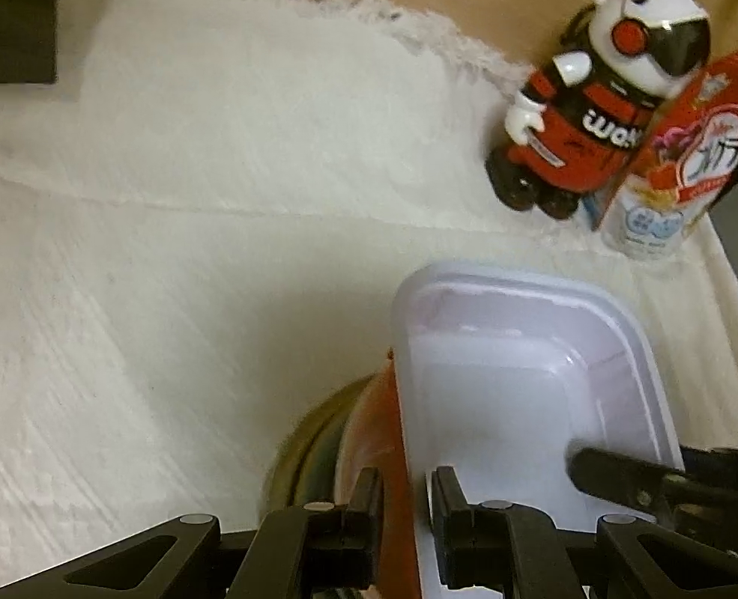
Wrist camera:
depth reading for the point at <404, 261>: 408 millimetres
depth reading for the point at <727, 58>: 309 millimetres
depth reading for the point at <303, 164>: 405 millimetres
